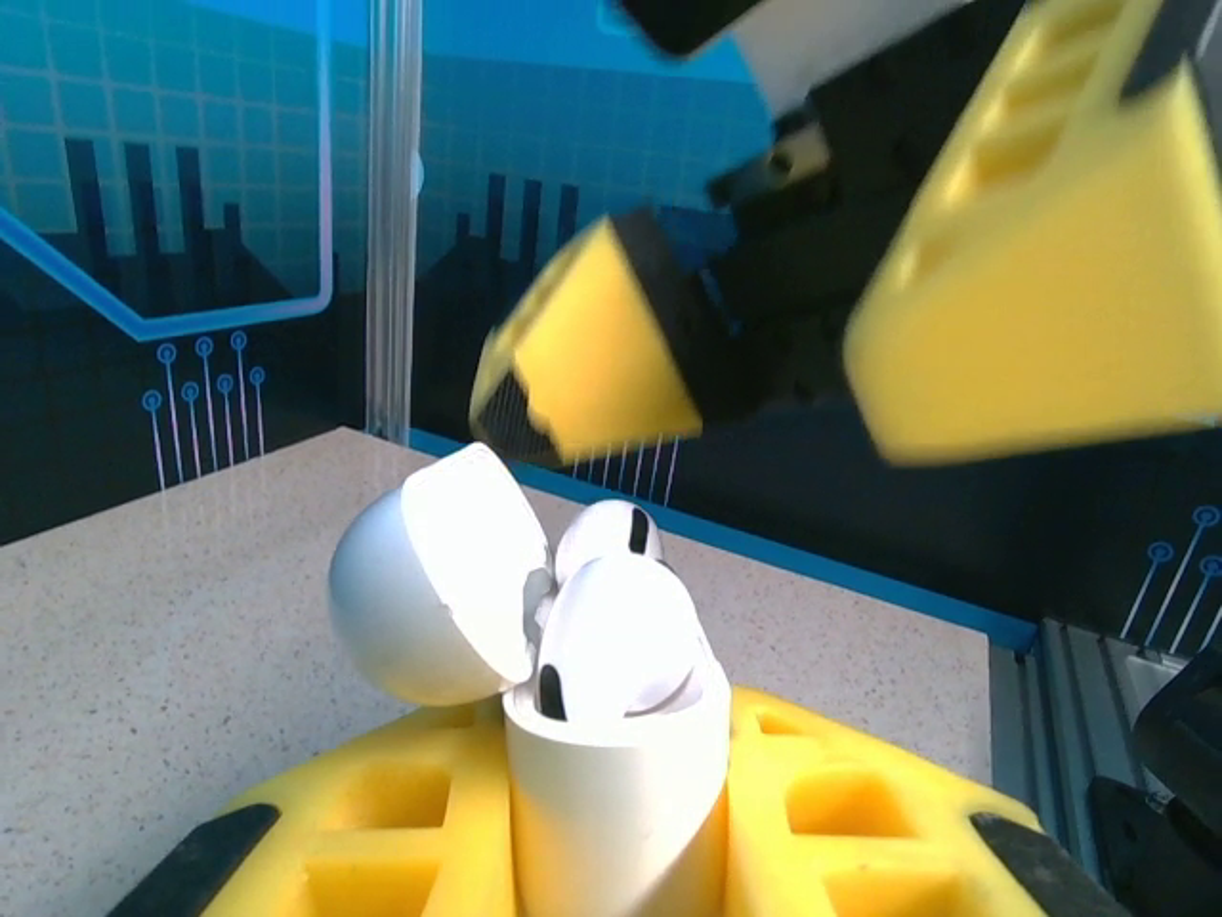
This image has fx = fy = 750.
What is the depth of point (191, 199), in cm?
62.9
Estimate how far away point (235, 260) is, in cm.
68.1
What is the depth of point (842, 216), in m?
0.159
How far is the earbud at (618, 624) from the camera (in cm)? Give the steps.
True span ≈ 1.5 cm
Opposite edges: (618, 553), (618, 719)
Span in pixels = 719 - 553 = 166 px
Distance = focal length * true span / span in pixels = 750 * 1.5 / 166 = 6.8 cm
